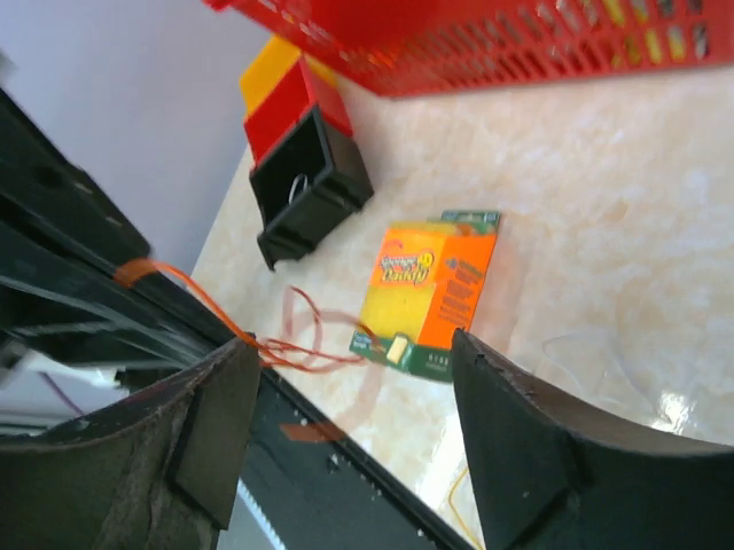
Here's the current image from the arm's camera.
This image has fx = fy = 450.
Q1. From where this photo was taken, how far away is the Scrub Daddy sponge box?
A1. about 35.8 cm

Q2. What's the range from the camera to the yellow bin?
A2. about 71.3 cm

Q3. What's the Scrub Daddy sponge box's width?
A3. about 9.4 cm

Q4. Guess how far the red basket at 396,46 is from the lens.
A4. about 42.4 cm

